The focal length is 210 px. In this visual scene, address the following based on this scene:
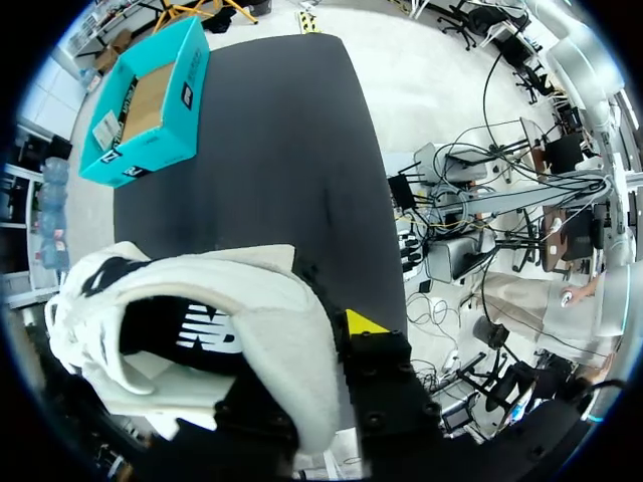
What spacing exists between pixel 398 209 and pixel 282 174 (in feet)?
2.886

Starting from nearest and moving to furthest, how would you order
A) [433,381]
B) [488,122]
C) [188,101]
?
1. [188,101]
2. [433,381]
3. [488,122]

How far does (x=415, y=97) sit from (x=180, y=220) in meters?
1.747

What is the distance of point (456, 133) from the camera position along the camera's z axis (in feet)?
4.459

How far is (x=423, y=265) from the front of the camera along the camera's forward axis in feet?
3.782

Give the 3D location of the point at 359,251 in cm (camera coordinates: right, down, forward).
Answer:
(6.9, 3.1, 43.5)

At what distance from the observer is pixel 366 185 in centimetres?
43.8

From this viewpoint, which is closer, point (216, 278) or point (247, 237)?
point (216, 278)

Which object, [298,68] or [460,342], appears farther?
[460,342]

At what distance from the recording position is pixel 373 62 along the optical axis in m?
1.267

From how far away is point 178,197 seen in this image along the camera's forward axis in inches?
14.84

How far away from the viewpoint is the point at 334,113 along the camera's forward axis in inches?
16.90

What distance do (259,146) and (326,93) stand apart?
0.683 feet

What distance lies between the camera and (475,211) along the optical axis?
0.918 meters

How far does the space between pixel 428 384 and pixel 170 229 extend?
6.474 feet

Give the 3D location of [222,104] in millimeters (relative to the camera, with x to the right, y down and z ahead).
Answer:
(-247, -314, 390)

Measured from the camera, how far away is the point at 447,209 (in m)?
1.089
